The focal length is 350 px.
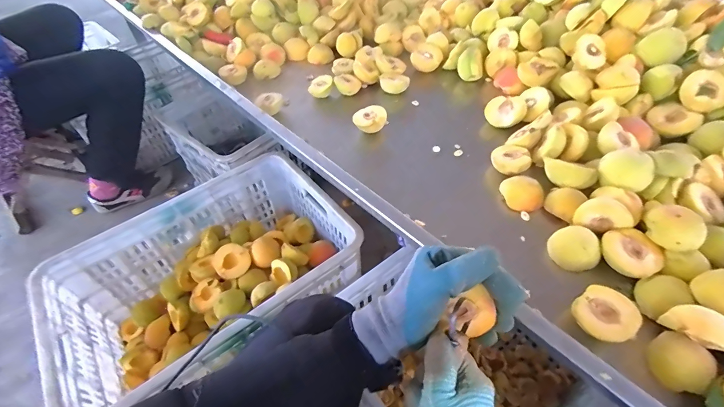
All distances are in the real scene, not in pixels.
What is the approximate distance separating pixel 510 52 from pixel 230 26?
706 mm

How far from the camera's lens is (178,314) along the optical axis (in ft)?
2.372

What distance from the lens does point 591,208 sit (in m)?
0.446

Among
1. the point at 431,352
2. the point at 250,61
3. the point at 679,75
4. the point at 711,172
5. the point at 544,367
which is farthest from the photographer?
the point at 250,61

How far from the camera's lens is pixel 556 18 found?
75.4 cm

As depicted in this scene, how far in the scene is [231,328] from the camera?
548 mm

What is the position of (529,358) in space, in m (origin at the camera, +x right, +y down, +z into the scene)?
(0.335, 0.310, 0.702)

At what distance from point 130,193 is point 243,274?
632mm

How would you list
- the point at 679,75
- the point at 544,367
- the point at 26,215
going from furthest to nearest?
the point at 26,215 > the point at 544,367 > the point at 679,75

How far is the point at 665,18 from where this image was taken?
2.112ft

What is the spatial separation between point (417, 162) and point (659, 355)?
387 mm

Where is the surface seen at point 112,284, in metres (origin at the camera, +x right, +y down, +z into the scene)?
(-0.534, 0.174, 0.751)

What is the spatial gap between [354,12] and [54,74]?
796mm

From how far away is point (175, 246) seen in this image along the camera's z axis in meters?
0.800

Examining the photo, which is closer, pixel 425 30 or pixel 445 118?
pixel 445 118

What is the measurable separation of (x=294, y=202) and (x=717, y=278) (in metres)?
0.764

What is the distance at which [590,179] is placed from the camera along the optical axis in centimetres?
48.9

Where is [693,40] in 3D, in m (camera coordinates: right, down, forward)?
(0.584, -0.287, 0.617)

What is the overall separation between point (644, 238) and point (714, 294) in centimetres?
8.5

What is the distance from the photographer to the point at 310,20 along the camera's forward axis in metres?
0.894

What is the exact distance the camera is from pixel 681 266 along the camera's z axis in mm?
409

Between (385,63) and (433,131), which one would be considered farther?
(385,63)

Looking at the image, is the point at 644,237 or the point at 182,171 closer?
the point at 644,237
